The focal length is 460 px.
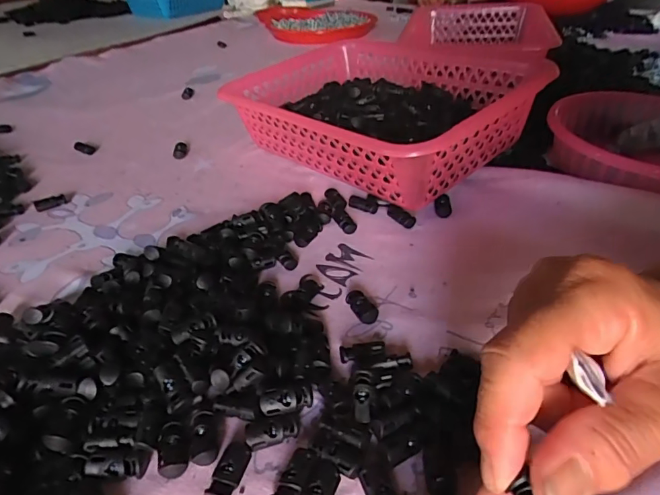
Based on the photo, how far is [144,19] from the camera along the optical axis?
126.8 centimetres

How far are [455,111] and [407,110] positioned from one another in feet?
0.169

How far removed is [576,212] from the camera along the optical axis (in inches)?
15.29

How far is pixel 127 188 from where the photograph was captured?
0.477 metres

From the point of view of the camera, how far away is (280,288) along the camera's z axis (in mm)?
344

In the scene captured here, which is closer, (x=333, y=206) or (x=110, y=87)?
(x=333, y=206)

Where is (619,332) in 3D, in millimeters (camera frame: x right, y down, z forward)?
(97, 29, 155)

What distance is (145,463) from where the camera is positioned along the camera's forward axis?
230 mm

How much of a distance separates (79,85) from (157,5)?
0.597 meters

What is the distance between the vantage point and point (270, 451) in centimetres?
24.0

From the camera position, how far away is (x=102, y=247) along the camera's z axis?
1.291ft

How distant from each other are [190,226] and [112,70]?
1.803 ft

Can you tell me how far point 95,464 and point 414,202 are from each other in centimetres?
28.8

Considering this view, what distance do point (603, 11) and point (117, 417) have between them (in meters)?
1.046

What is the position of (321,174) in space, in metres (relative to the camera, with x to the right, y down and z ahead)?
(-0.009, -0.074, 0.468)

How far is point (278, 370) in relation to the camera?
0.264 m

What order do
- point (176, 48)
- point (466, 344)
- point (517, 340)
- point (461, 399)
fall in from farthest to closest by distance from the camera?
point (176, 48) > point (466, 344) > point (461, 399) > point (517, 340)

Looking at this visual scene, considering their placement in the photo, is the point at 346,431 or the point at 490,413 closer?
the point at 490,413

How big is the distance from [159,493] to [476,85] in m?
0.454

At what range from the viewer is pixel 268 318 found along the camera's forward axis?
0.974ft

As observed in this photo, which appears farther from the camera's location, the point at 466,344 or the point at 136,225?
the point at 136,225

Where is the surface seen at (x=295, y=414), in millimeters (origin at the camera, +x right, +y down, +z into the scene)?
(-19, 90, 248)

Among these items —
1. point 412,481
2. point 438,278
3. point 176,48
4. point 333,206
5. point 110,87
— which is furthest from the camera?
point 176,48
